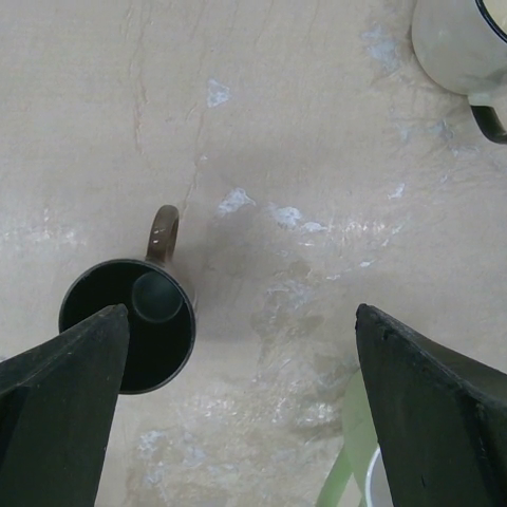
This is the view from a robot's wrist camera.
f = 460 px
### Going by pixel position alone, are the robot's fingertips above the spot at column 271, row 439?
yes

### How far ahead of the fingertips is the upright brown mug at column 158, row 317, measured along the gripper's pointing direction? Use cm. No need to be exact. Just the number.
10

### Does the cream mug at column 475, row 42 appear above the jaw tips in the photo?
yes

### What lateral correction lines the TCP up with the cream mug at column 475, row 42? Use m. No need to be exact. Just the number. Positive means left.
-0.12

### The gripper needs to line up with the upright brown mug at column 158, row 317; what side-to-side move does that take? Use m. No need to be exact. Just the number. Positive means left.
+0.05

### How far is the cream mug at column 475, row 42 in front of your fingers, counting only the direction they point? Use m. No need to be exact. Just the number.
0.15

